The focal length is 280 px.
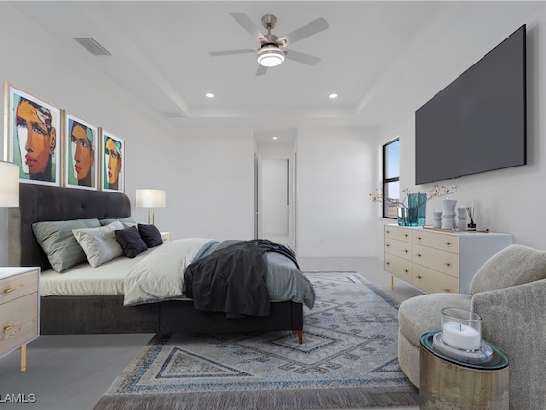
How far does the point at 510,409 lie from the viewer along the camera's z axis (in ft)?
4.34

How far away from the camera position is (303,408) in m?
1.49

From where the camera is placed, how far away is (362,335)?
7.44 ft

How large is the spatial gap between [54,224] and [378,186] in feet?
16.9

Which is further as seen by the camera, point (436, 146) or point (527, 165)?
point (436, 146)

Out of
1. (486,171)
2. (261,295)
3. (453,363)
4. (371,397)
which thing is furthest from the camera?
(486,171)

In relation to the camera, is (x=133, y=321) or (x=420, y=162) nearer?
(x=133, y=321)

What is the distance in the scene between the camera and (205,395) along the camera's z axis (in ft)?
5.21

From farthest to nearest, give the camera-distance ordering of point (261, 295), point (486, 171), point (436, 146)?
point (436, 146)
point (486, 171)
point (261, 295)

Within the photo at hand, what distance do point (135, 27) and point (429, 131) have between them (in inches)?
140

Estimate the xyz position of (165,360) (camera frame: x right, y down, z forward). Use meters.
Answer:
(-0.73, 1.06, 1.93)

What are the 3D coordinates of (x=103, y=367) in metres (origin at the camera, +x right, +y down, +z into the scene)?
(-1.12, 1.07, 1.88)

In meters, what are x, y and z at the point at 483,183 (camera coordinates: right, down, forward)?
(2.09, -0.21, 2.78)

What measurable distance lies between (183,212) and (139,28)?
3577 mm

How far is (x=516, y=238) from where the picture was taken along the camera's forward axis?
93.0 inches

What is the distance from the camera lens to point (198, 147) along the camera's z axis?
5.87 metres

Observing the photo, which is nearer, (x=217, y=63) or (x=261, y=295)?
(x=261, y=295)

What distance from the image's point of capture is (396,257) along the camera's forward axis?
3.46 meters

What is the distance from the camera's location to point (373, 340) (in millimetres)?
2192

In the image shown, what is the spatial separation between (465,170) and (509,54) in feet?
3.46

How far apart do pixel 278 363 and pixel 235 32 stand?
10.2 feet

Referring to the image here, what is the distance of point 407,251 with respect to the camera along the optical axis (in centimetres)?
321

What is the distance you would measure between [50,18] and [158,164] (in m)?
2.77
